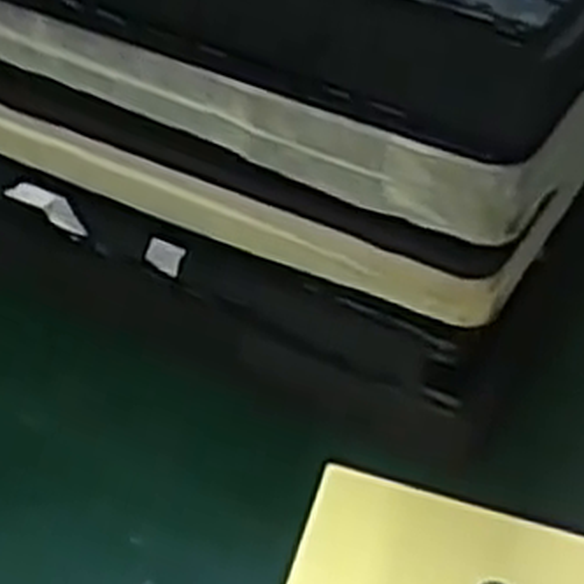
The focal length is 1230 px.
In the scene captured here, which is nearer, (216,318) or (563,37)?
(563,37)

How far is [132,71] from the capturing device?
0.313m

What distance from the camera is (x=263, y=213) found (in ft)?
1.029

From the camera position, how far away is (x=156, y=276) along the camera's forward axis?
1.127 feet

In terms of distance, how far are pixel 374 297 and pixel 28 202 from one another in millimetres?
105

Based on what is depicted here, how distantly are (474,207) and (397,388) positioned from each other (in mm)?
60

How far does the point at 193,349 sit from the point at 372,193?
0.082 meters

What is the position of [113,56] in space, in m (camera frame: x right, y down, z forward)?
(-0.046, -0.061, 0.315)

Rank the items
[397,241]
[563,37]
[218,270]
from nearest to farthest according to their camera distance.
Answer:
1. [563,37]
2. [397,241]
3. [218,270]

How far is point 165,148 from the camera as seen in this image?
31.9cm

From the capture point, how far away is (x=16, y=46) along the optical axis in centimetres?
32.8

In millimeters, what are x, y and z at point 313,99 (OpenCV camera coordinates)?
(5, -46, 292)

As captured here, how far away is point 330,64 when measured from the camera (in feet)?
0.937

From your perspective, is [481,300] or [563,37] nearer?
[563,37]

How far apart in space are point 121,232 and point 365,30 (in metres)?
0.099

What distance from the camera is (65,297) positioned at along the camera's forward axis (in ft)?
1.205

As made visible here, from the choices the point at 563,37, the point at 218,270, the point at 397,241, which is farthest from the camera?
the point at 218,270

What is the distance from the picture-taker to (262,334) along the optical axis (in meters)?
0.335

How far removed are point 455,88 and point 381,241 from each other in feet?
0.147

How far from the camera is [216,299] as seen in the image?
0.336m

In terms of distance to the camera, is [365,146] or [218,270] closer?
[365,146]

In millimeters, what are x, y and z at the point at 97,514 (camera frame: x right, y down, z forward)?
(-49, 56, 316)

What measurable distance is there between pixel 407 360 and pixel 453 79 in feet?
0.256
